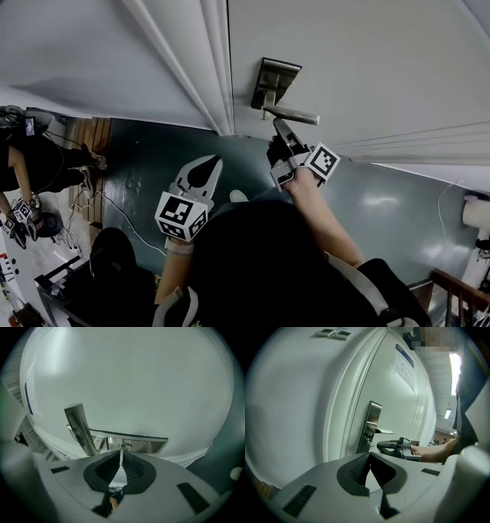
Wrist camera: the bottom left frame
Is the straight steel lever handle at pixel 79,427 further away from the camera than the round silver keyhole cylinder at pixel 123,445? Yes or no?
no
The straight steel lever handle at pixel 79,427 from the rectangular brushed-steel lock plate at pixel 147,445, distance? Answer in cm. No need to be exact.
It comes to 18 cm.
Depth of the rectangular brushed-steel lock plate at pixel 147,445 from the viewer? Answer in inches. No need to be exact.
6 in.
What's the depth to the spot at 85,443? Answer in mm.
102 mm or so.
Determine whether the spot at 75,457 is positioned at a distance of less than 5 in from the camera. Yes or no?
no
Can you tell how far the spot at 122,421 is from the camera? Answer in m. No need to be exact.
Maybe 0.13 m.
